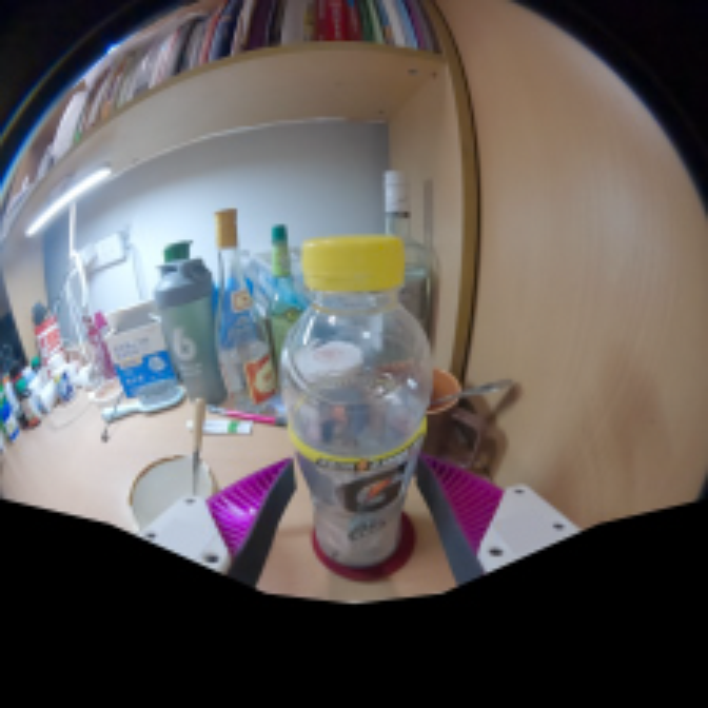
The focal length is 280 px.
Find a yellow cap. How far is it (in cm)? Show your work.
Position in the image: (358, 270)
Edge pixels: (352, 238), (352, 289)
Apparent size = 289 − 238 = 51 px
Physical size ≈ 1.7 cm
Distance from the camera = focal length × physical size / apparent size = 280 × 1.7 / 51 = 9.3 cm
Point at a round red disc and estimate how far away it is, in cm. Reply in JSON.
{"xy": [358, 567], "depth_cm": 17.9}
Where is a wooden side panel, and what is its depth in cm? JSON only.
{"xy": [554, 254], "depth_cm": 15.4}
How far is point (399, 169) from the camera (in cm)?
38.6
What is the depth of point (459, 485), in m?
0.107
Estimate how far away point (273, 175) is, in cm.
51.5
